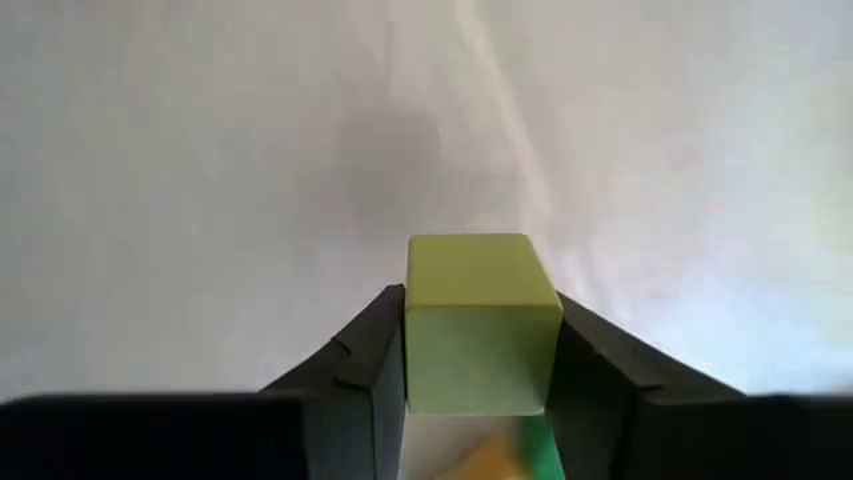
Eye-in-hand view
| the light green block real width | 0.030 metres |
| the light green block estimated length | 0.042 metres |
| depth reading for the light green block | 0.082 metres |
